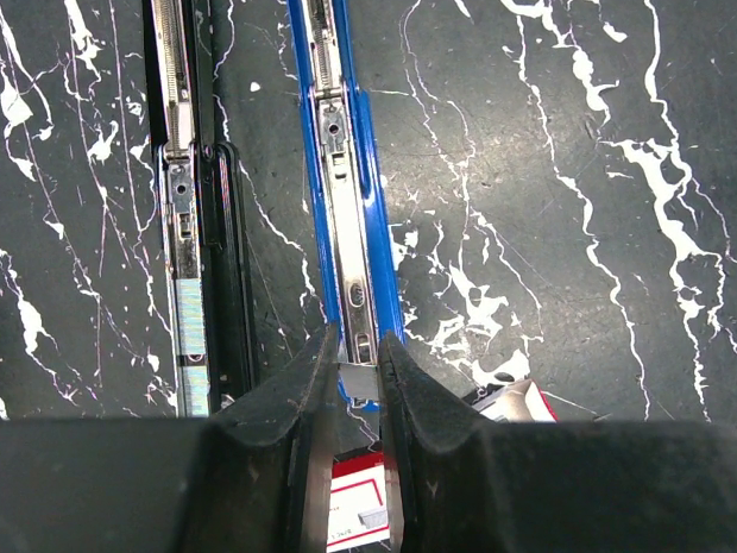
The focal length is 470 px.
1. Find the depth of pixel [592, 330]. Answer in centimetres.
22.6 cm
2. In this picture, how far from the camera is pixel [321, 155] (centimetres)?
19.5 cm
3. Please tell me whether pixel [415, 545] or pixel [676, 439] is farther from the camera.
pixel [415, 545]
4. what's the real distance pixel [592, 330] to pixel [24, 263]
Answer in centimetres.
28.9 cm
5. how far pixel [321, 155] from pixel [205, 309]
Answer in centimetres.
8.4 cm
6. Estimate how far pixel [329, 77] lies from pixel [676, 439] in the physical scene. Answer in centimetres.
19.1 cm
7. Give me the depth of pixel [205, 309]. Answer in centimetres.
20.3 cm
